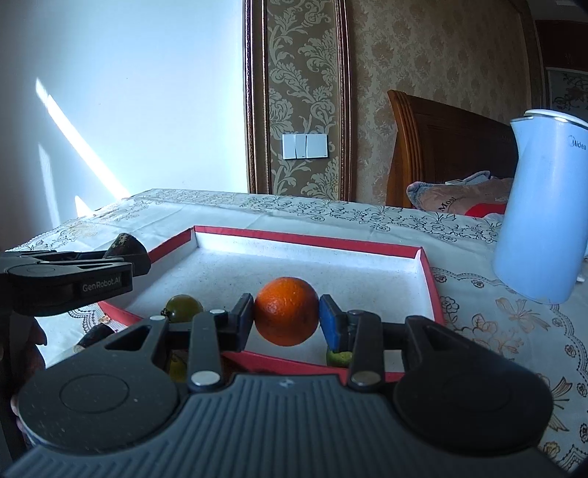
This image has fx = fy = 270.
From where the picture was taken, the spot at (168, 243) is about 0.34 m away.
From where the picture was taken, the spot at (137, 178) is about 0.86 m away.
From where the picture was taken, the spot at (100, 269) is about 0.13 m away.
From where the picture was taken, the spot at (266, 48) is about 0.78 m away.
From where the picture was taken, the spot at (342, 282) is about 0.30 m away.
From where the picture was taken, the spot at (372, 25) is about 0.90 m away.
